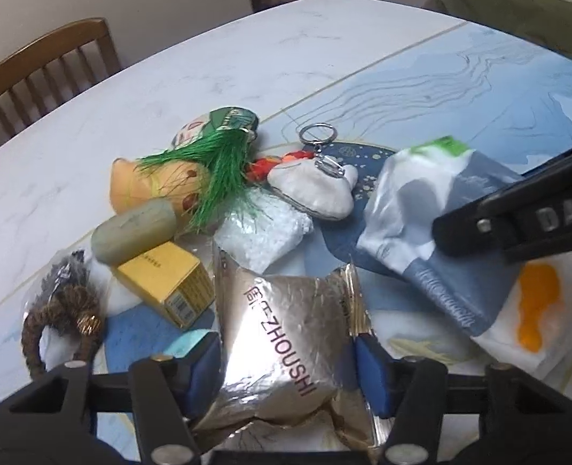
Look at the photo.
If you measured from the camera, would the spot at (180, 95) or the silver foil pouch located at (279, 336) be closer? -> The silver foil pouch located at (279, 336).
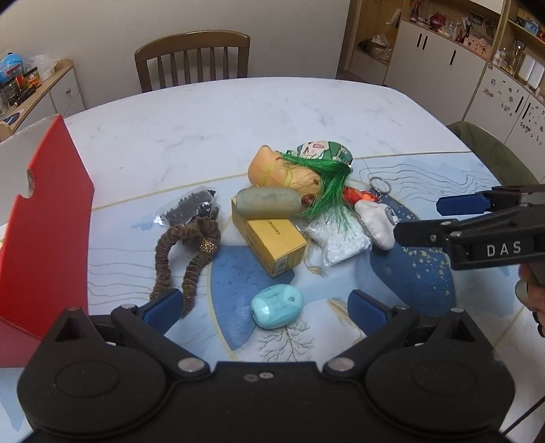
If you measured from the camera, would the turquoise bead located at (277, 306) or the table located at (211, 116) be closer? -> The turquoise bead.
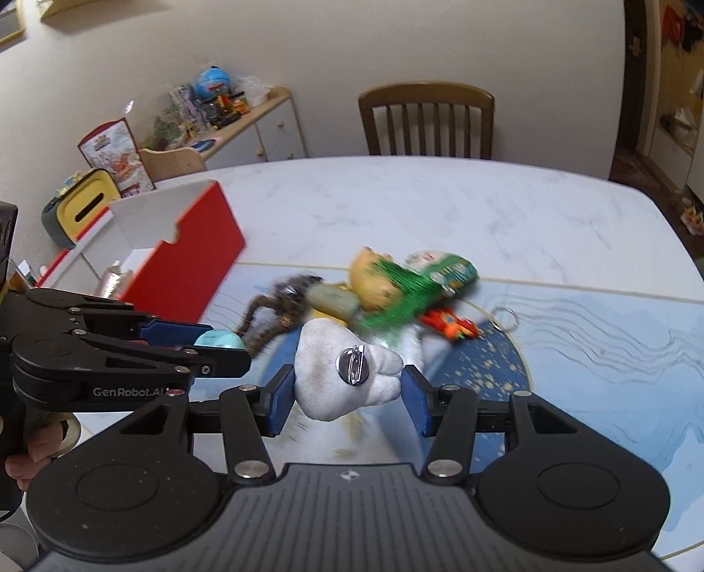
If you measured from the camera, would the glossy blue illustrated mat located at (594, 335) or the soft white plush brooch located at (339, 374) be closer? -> The soft white plush brooch.
